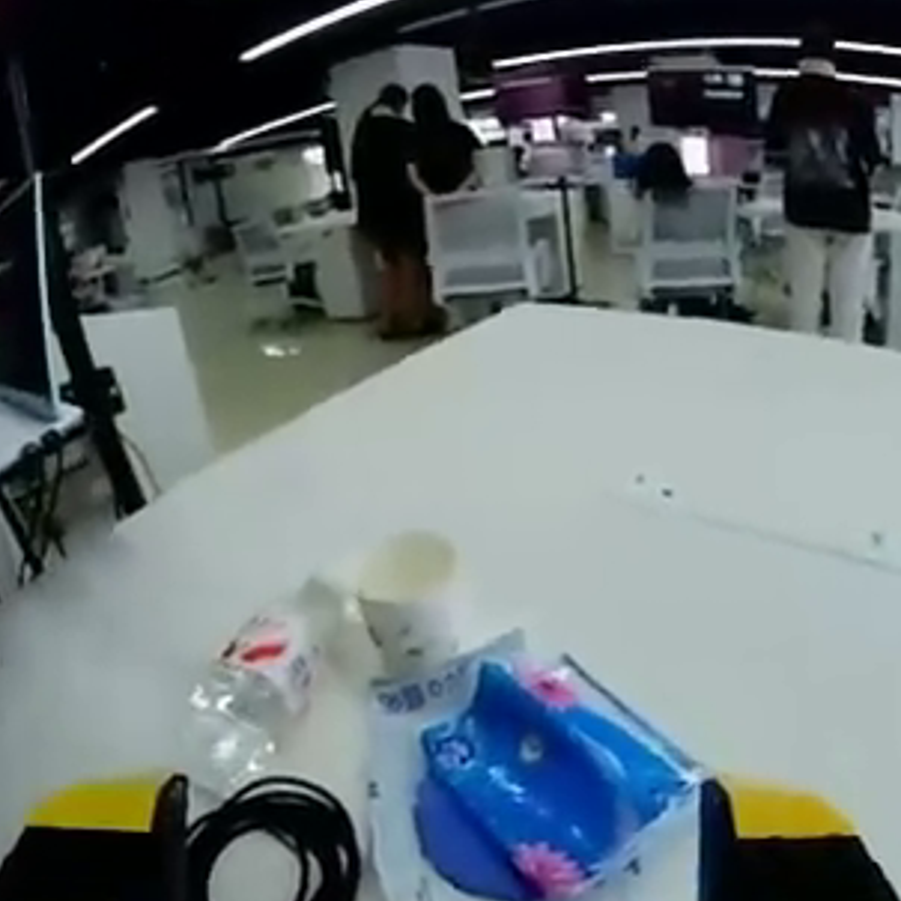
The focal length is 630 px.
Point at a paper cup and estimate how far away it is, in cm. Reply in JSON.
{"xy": [410, 595], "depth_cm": 37.4}
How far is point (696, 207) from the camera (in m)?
2.389
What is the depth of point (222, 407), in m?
3.355
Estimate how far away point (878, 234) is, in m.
2.126
